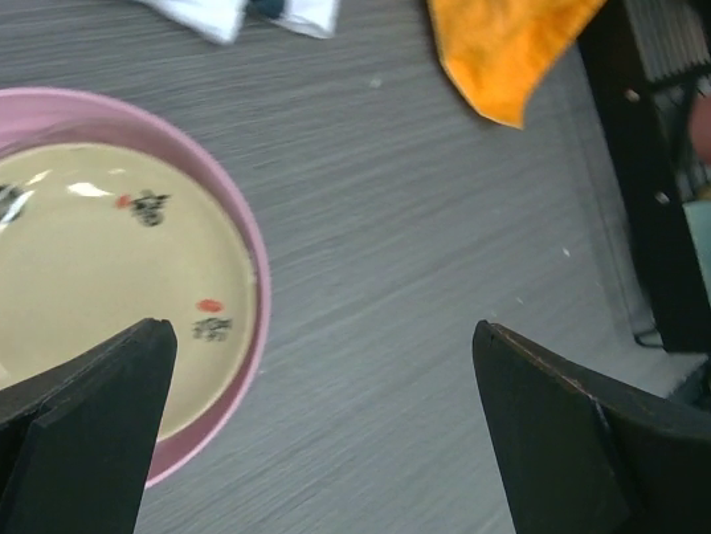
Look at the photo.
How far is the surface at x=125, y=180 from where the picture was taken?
Approx. 26.6 cm.
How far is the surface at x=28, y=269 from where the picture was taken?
Approx. 24.2 cm.
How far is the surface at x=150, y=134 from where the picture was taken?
Approx. 26.6 cm.
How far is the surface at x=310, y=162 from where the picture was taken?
Approx. 34.6 cm.
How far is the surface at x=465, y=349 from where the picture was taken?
Approx. 40.6 cm.
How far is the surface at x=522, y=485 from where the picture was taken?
Approx. 11.6 cm.
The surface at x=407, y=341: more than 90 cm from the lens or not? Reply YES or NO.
NO.
